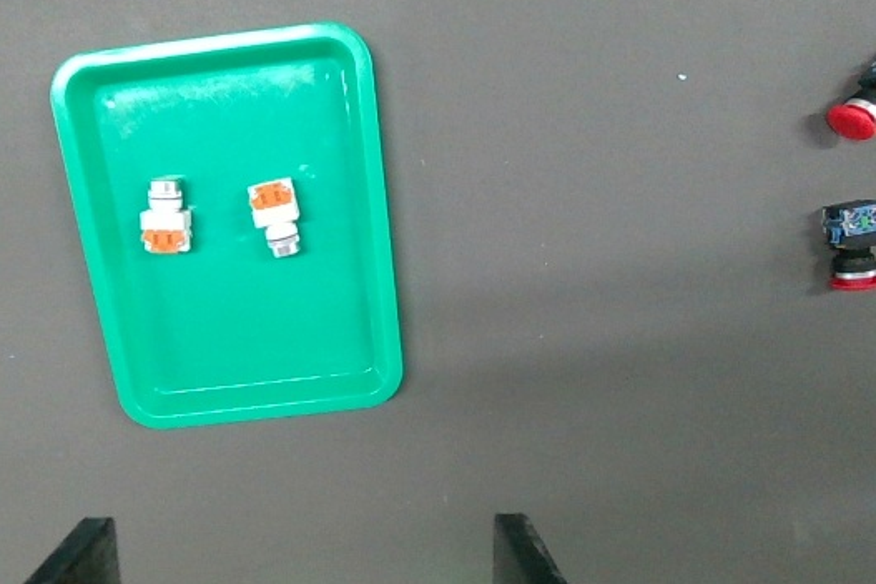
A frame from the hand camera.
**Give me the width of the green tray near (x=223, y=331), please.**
26.4 cm

